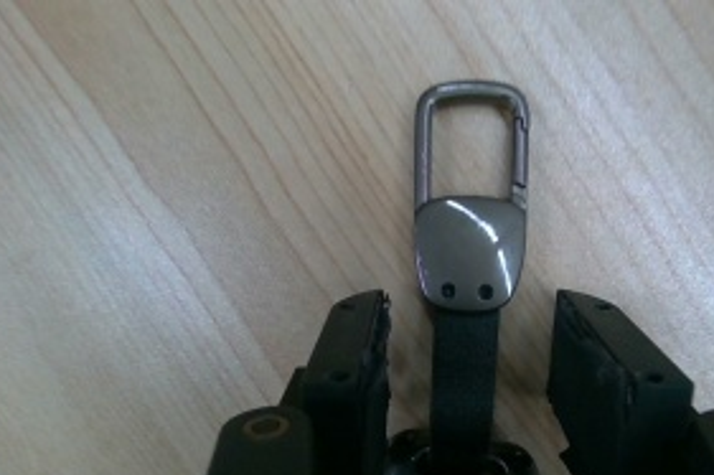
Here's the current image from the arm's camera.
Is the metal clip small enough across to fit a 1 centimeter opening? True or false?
false
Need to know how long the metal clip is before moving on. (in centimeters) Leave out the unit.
4.2
